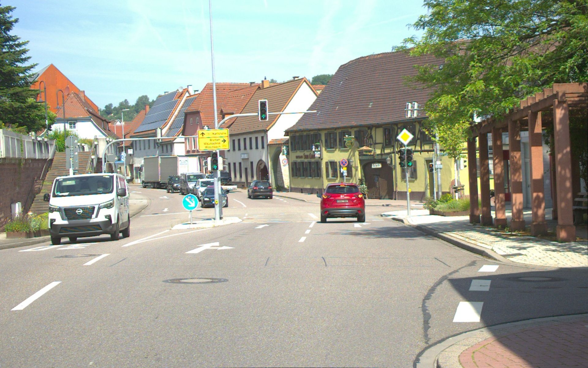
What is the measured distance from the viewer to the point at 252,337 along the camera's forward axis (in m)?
9.29

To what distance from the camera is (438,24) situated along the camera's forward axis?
26.9 meters

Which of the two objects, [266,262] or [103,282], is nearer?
[103,282]

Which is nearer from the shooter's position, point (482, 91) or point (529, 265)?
point (529, 265)

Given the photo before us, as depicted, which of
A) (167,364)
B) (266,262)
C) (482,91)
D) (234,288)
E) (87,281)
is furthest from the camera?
(482,91)

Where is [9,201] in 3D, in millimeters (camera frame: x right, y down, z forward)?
(-12605, 938, 46820)

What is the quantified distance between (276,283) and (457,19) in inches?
576

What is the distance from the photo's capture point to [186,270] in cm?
1580

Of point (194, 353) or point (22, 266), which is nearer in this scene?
point (194, 353)

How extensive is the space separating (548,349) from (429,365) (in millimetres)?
1034

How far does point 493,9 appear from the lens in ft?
89.6

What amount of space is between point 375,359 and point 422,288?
198 inches

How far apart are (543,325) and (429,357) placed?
6.71ft

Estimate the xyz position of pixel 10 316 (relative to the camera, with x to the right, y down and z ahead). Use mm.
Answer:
(-2913, 1391, 10841)

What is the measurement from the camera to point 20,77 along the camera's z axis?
7152cm

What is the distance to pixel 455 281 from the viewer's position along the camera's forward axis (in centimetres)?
1395

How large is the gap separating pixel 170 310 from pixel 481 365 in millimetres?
4387

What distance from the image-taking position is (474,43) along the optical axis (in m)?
25.7

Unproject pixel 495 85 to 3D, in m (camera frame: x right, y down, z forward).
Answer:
(5.10, -2.37, 26.34)

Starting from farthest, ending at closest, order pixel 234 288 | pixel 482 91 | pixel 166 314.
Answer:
pixel 482 91
pixel 234 288
pixel 166 314

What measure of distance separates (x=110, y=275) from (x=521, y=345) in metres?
7.82

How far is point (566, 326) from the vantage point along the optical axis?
984 cm

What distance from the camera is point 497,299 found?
1162 centimetres
